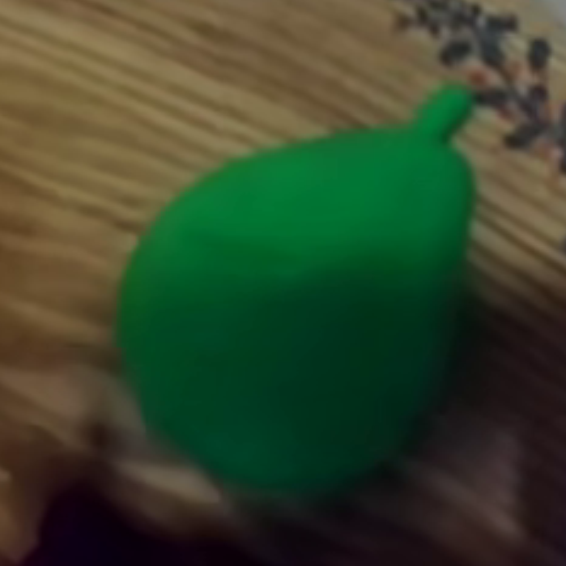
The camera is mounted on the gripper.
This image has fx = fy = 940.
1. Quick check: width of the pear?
0.073 m
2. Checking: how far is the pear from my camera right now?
0.183 m
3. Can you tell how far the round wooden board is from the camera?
0.238 m
